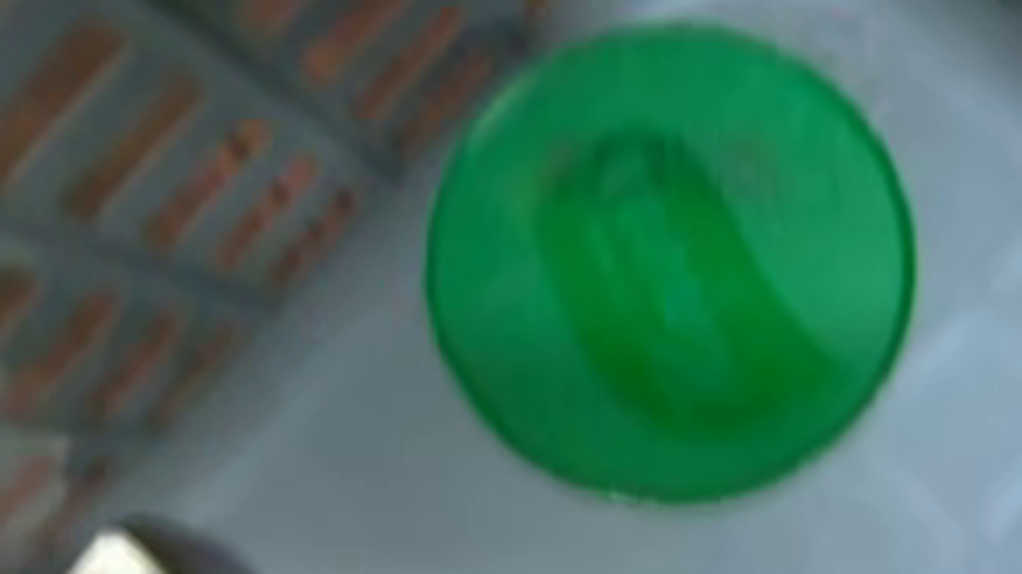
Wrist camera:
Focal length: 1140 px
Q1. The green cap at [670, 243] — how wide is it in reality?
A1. 0.06 m wide.

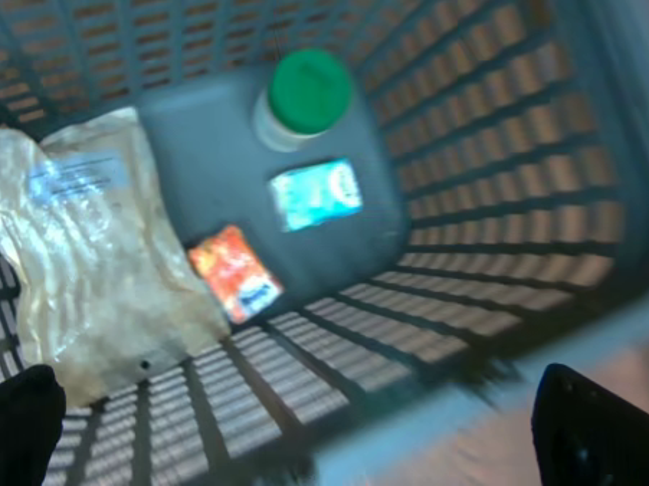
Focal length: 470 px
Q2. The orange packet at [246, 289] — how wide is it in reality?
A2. 0.05 m wide.

